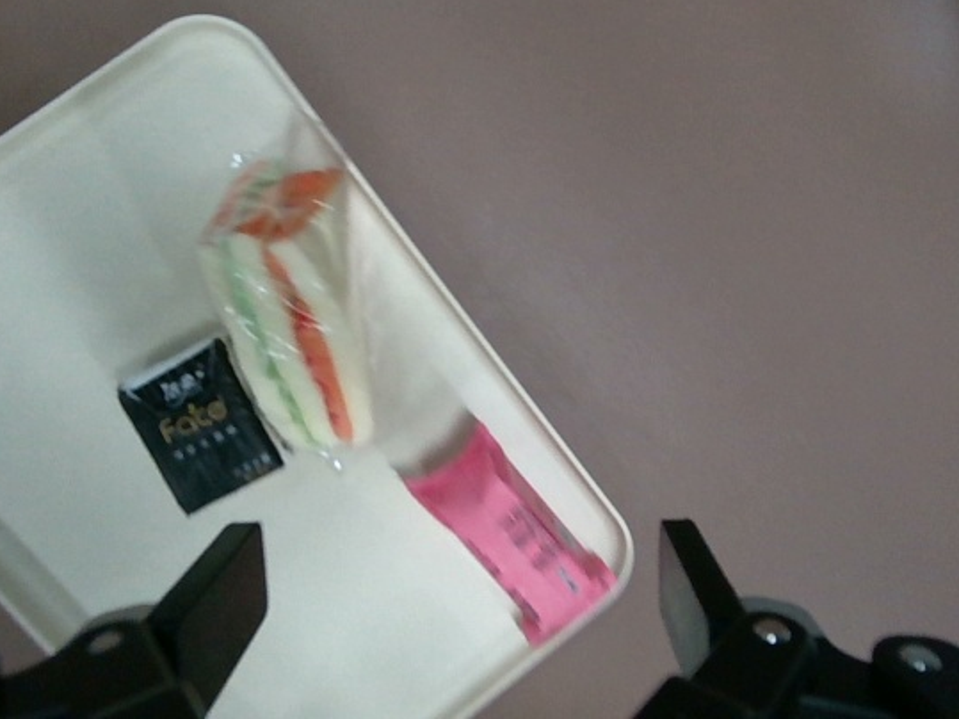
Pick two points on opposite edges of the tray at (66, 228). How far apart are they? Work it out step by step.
Physical size ≈ 27.4 cm
Opposite edges: (1, 600), (432, 274)
Apparent size = √((432 − 1)² + (600 − 274)²) = 540 px
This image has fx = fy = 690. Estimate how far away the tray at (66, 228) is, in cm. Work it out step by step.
Depth = focal length × physical size ÷ apparent size = 690 × 27.4 ÷ 540 = 35.0 cm
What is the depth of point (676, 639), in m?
0.12
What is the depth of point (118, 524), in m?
0.35
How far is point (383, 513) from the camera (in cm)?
37.1
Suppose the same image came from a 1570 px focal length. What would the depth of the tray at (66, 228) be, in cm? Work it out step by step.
Depth = focal length × physical size ÷ apparent size = 1570 × 27.4 ÷ 540 = 79.7 cm
